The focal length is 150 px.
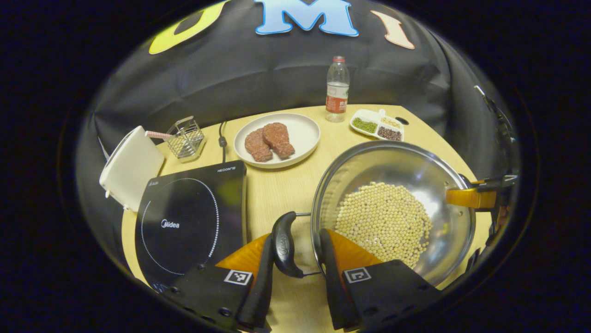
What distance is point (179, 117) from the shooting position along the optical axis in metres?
0.398

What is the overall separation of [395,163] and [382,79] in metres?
0.460

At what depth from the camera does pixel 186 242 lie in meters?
0.139

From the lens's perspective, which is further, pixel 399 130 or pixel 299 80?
pixel 299 80

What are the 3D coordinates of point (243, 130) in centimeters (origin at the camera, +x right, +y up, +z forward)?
(-14.1, 11.5, 37.1)

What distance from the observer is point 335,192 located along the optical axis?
0.188 meters

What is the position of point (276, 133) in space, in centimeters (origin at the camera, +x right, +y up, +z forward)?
(-4.6, 9.2, 34.2)

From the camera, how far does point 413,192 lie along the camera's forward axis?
0.201 m

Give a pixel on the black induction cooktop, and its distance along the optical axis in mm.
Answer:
(189, 222), 163 mm

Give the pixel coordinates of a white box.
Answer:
(131, 166)

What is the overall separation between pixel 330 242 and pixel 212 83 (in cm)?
53.4

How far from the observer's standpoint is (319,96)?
0.469 meters

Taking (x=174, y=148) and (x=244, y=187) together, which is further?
(x=174, y=148)

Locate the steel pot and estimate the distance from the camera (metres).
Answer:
[392,208], 0.190 metres

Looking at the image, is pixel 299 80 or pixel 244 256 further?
pixel 299 80

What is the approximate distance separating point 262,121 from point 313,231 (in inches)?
14.55

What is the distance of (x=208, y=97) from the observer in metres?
0.380

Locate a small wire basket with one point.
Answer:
[185, 138]

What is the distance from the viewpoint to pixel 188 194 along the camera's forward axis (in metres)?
0.200

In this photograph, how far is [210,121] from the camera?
465 millimetres

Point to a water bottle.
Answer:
[337, 90]

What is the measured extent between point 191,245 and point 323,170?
27.7 centimetres
